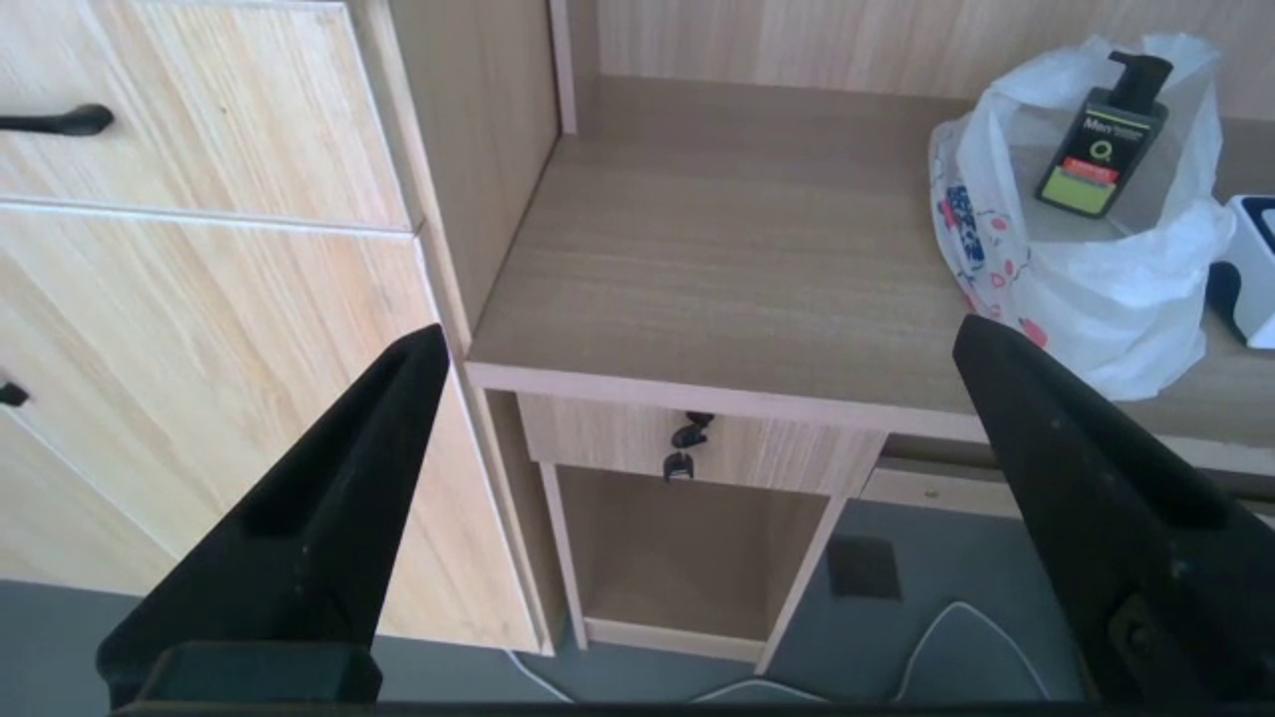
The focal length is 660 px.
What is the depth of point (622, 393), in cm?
48.1
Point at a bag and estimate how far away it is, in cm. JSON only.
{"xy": [1090, 281], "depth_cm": 39.4}
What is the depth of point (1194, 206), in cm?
37.4
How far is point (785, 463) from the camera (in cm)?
54.2
